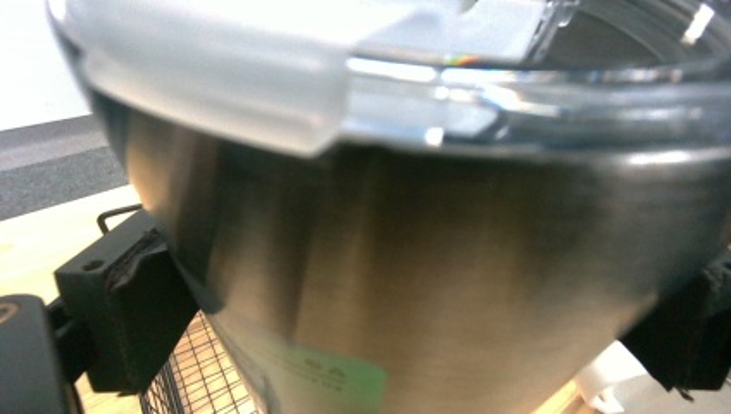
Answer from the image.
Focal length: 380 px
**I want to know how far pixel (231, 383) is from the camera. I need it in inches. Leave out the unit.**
10.4

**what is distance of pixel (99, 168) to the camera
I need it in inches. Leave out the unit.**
56.0

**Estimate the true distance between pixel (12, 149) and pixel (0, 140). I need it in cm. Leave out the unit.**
4.6

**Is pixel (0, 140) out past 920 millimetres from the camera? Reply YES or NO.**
YES

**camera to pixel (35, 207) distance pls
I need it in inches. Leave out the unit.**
48.8

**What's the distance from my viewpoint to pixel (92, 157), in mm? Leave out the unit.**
1461

